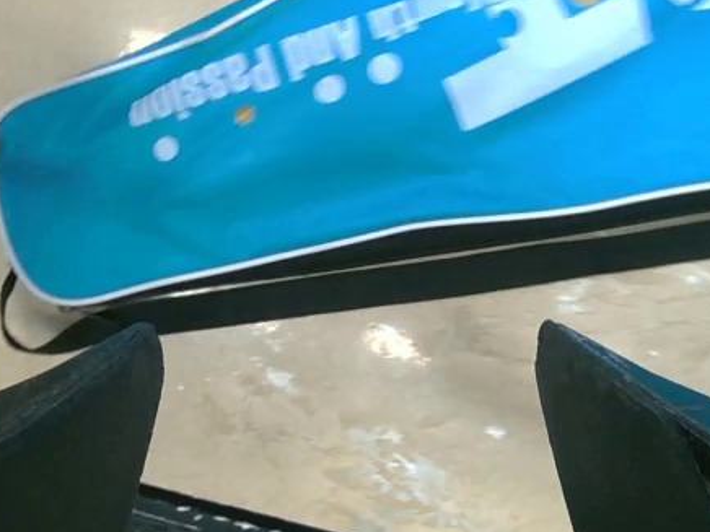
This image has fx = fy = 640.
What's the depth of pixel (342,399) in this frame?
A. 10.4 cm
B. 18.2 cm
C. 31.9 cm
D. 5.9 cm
C
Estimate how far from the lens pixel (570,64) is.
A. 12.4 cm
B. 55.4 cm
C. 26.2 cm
C
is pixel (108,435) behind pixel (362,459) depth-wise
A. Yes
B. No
B
